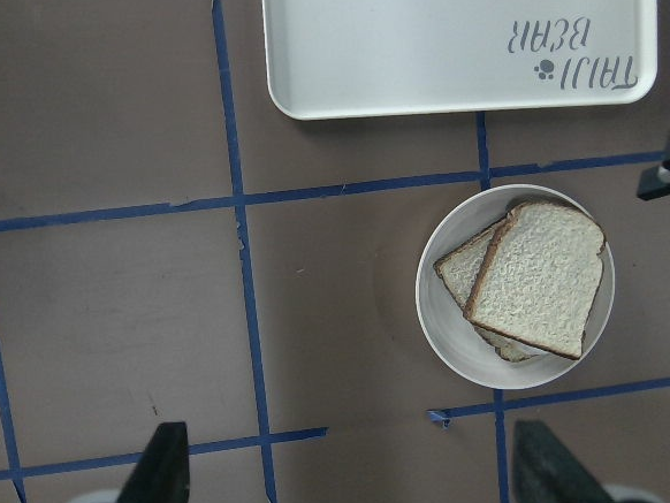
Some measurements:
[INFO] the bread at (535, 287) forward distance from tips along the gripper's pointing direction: 34.6 centimeters
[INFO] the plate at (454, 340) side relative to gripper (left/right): right
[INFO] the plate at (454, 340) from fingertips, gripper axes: 13.3 centimeters to the right / 8.0 centimeters down / 36.5 centimeters forward
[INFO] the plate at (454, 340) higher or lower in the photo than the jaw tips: higher
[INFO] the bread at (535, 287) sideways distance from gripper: 20.3 centimeters to the right
